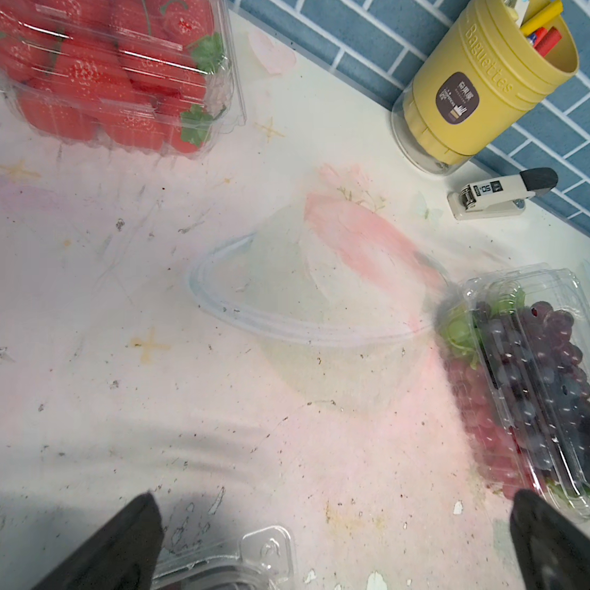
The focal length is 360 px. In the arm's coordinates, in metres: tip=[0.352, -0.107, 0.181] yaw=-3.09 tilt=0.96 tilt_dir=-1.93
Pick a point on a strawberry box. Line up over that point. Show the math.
Strawberry box: at (99, 36)
Spot straight below the gripper: (207, 468)
Error right in the image ≈ -0.103 m
Error up in the image ≈ 0.229 m
Image right, in the arm's axes = (cos(yaw), sin(yaw)) = (cos(-3.09), sin(-3.09)) = (-0.999, -0.052)
Image up, in the arm's axes = (-sin(yaw), cos(yaw)) = (0.052, -0.999)
Move = error right · image right + error up · image up = -0.103 · (-0.999, -0.052) + 0.229 · (0.052, -0.999) = (0.115, -0.223) m
Target = tip + move = (0.352, -0.107) + (0.115, -0.223) = (0.467, -0.330) m
Distance to move = √(0.115² + (-0.223)²) = 0.251 m
Lined up already (within 0.02 m)? 0.251 ≥ 0.02, so no
